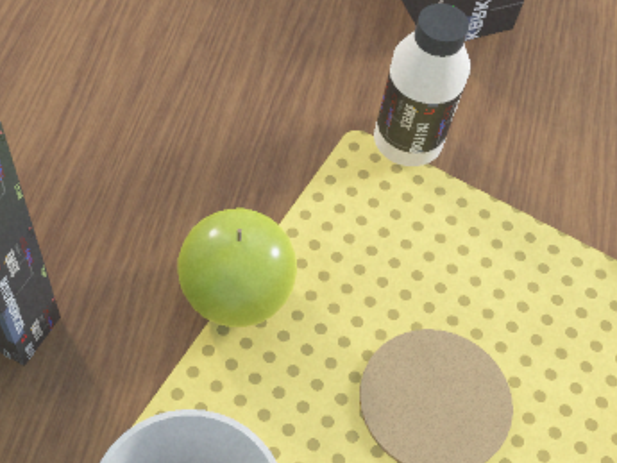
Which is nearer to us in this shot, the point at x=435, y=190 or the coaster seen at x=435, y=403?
coaster seen at x=435, y=403
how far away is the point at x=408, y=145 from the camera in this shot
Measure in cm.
62.5
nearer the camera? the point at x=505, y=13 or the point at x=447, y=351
point at x=447, y=351
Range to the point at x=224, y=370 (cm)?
55.4
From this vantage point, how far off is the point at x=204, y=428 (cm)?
45.3
